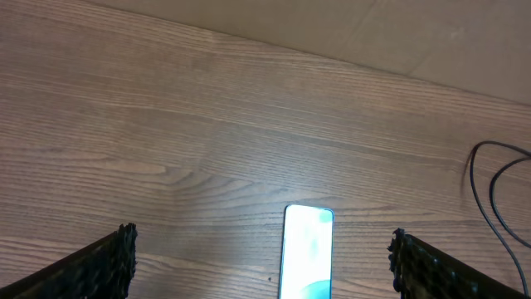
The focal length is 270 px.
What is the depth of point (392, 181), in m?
0.455
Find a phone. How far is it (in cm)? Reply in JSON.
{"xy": [309, 220], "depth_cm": 40.5}
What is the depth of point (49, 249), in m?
0.346
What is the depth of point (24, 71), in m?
0.403
